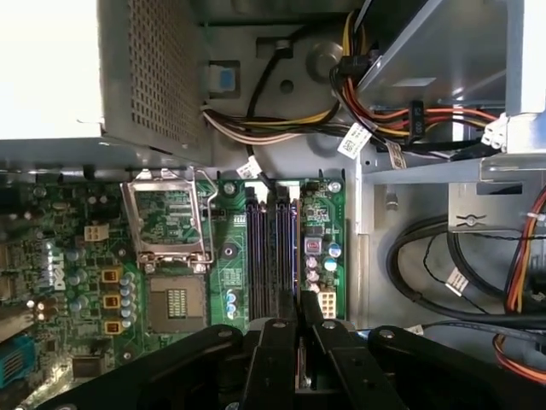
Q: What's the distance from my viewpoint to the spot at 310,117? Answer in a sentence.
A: It's roughly 227 mm from the lens.
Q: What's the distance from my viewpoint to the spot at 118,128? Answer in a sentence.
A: It's roughly 97 mm from the lens.
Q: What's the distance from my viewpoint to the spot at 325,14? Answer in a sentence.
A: It's roughly 217 mm from the lens.
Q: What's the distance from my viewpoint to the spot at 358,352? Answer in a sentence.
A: It's roughly 96 mm from the lens.
